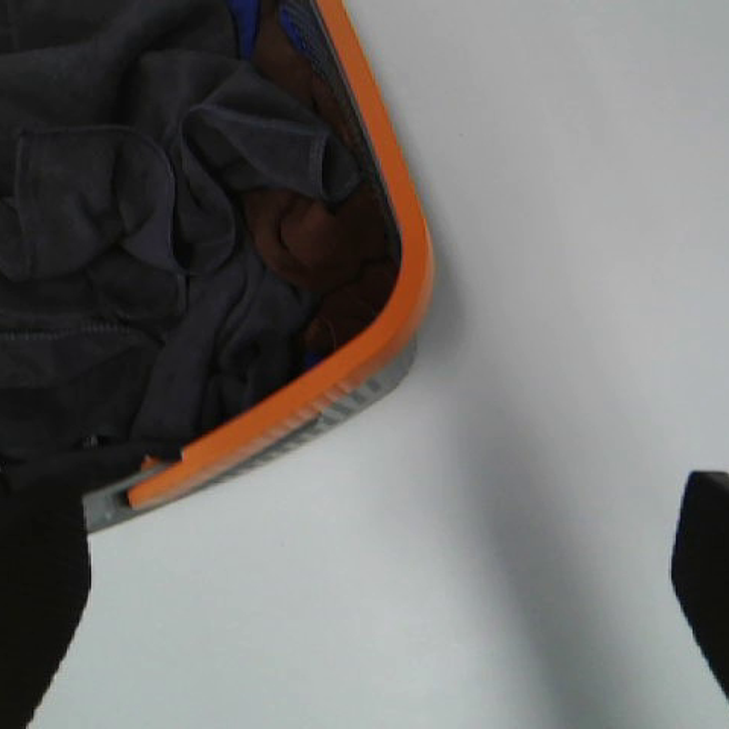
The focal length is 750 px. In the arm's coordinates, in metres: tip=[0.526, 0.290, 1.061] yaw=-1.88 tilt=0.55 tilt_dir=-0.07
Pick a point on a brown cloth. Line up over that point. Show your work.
Brown cloth: at (325, 245)
Spot straight below the gripper: (447, 478)
Gap right in the picture: about -0.056 m
Gap up in the picture: about 0.115 m
Picture right, in the arm's axes = (cos(yaw), sin(yaw)) = (cos(-1.88), sin(-1.88)) = (-0.304, -0.953)
Picture up, in the arm's axes = (-sin(yaw), cos(yaw)) = (0.953, -0.304)
Move = gap right * picture right + gap up * picture up = -0.056 * (-0.304, -0.953) + 0.115 * (0.953, -0.304) = (0.127, 0.018) m
New position = tip + move = (0.526, 0.290) + (0.127, 0.018) = (0.653, 0.308) m
Length of the move = sqrt(0.127^2 + 0.018^2) = 0.128 m
Already lined up (within 0.02 m)? 0.128 >= 0.02, so no
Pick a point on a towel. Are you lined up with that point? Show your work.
Towel: at (97, 199)
Spot straight below the gripper: (447, 478)
Gap right in the picture: about -0.176 m
Gap up in the picture: about 0.142 m
Picture right, in the arm's axes = (cos(yaw), sin(yaw)) = (cos(-1.88), sin(-1.88)) = (-0.304, -0.953)
Picture up, in the arm's axes = (-sin(yaw), cos(yaw)) = (0.953, -0.304)
Move = gap right * picture right + gap up * picture up = -0.176 * (-0.304, -0.953) + 0.142 * (0.953, -0.304) = (0.189, 0.125) m
New position = tip + move = (0.526, 0.290) + (0.189, 0.125) = (0.715, 0.415) m
Length of the move = sqrt(0.189^2 + 0.125^2) = 0.227 m
Lined up (within 0.02 m)? 0.227 >= 0.02, so no
